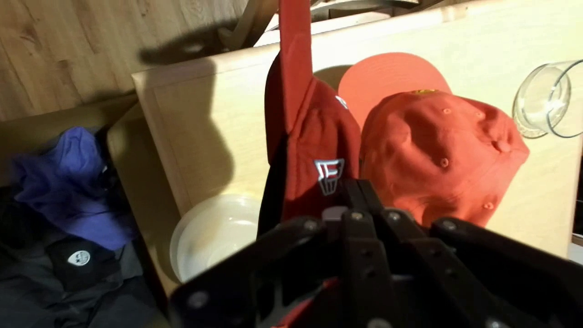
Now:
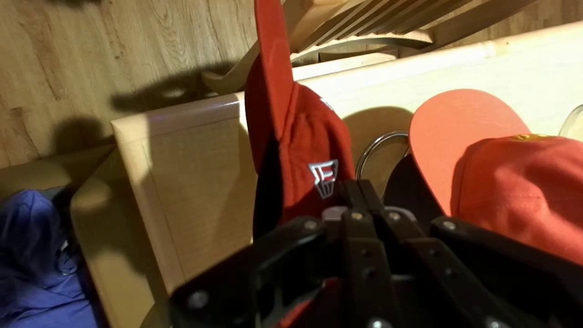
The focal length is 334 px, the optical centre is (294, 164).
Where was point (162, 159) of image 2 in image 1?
[167, 103]
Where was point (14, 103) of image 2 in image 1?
[60, 56]
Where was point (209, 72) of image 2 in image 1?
[224, 29]
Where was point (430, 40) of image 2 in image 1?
[416, 1]
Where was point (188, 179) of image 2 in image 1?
[187, 119]
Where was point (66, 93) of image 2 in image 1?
[101, 47]
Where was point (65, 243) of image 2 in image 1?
[105, 167]
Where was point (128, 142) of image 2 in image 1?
[147, 90]
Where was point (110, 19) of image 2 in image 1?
out of view
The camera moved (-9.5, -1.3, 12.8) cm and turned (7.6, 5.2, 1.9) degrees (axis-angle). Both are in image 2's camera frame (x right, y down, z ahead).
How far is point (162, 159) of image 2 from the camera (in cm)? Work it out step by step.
Same point in image 1: (167, 103)
Lens distortion: small
Without the rotation = (167, 103) rotated by (-7.6, -5.2, -1.9) degrees = (132, 151)
Parallax in x = 132 - 162 = -30 px
Pixels from centre = 132 - 294 = -162 px
Depth = (focal length × move right - pixels from centre × move ahead) / parallax = (334 × (-9.5) - (-162) × 12.8) / (-30) = (-3173 - (-2073.6)) / (-30) = -1099.4 / (-30) = 36.6 cm
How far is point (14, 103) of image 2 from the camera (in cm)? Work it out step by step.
Same point in image 1: (60, 56)
Lens distortion: small
Without the rotation = (60, 56) rotated by (-7.6, -5.2, -1.9) degrees = (18, 106)
Parallax in x = 18 - 14 = 4 px, too small to triangulate
Estimated depth ≈ 98.4 cm
